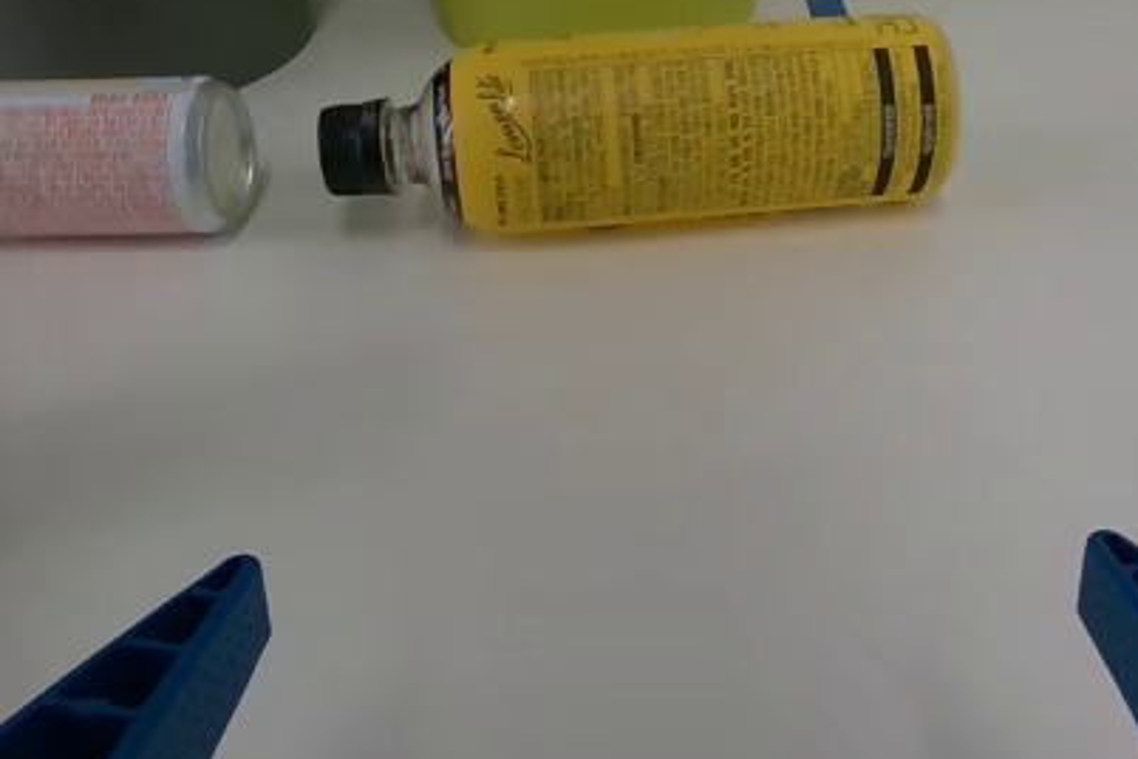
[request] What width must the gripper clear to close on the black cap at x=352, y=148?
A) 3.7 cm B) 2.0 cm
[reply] B
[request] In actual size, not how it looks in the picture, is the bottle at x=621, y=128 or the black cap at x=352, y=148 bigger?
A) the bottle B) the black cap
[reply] A
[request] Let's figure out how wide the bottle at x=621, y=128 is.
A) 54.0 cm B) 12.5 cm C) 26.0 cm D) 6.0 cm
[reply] D
